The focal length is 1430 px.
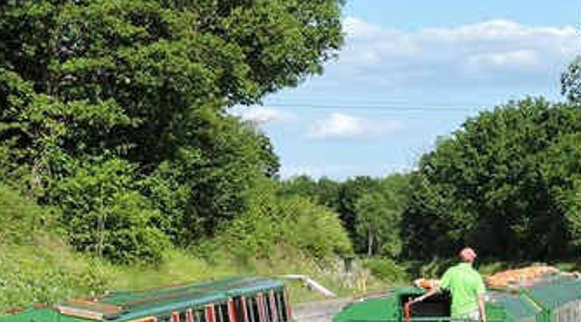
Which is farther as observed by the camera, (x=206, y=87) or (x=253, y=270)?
(x=253, y=270)

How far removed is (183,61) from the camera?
34876 mm

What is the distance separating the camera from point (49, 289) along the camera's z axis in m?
27.1

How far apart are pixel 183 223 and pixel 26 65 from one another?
826cm

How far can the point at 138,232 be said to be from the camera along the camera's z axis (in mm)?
35674

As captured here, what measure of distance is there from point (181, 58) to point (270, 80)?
7877 millimetres

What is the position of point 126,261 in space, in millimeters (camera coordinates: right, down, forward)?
(-4072, 2514, 35857)

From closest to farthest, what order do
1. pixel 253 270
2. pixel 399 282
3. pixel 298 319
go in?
pixel 298 319 < pixel 253 270 < pixel 399 282

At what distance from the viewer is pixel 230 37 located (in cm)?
3851

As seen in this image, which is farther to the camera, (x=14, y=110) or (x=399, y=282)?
(x=399, y=282)

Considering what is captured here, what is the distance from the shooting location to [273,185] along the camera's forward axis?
54408 mm

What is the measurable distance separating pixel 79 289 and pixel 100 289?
2.55 feet

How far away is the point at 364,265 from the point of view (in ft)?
219

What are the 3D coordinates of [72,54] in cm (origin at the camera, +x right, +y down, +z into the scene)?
(-551, -268, 3692)

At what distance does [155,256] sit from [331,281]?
1288cm

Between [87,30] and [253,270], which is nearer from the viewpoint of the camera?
[87,30]

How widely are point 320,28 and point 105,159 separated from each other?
9564mm

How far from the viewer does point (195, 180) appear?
4441 centimetres

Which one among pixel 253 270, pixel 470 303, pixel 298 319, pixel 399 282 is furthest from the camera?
pixel 399 282

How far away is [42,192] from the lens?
35755mm

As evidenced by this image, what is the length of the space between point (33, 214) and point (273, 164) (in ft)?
149

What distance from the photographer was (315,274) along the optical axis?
4904 cm

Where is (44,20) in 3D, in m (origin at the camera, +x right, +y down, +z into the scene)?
(-5.93, -3.39, 35.33)
